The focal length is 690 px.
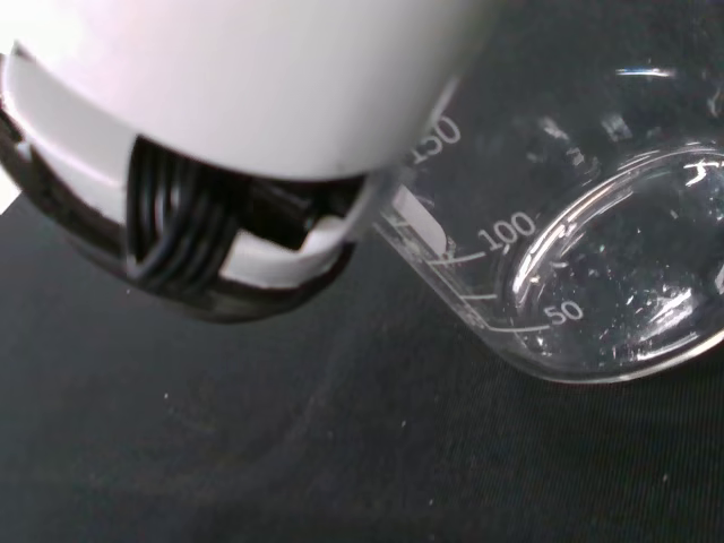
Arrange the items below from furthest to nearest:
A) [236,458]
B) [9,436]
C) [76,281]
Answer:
[76,281] > [9,436] > [236,458]

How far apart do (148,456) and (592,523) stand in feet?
0.46

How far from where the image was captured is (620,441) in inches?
4.74

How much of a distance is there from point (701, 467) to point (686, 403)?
0.01m

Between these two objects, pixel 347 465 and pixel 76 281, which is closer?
pixel 347 465

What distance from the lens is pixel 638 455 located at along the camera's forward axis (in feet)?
0.38

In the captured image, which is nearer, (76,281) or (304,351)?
(304,351)

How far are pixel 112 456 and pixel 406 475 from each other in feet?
0.39

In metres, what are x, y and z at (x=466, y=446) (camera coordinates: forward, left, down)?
(0.140, -0.020, 0.035)

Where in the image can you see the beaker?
[567,260]

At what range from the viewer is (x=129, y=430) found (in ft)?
0.74

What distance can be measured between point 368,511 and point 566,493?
0.04m

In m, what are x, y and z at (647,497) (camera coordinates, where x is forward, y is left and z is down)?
(0.112, -0.045, 0.036)

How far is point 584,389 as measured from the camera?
0.13 metres

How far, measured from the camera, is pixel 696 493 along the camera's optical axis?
0.352 feet

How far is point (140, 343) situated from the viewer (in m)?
0.26

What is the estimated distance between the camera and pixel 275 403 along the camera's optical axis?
0.615ft

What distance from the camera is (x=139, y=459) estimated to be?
0.688 ft
